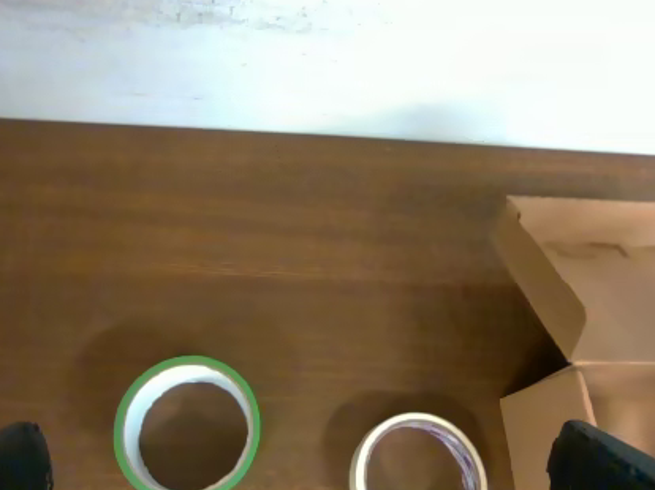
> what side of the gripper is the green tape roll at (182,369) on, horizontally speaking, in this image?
left
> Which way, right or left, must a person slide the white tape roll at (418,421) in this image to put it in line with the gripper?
left
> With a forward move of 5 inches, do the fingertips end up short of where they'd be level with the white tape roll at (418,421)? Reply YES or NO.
YES
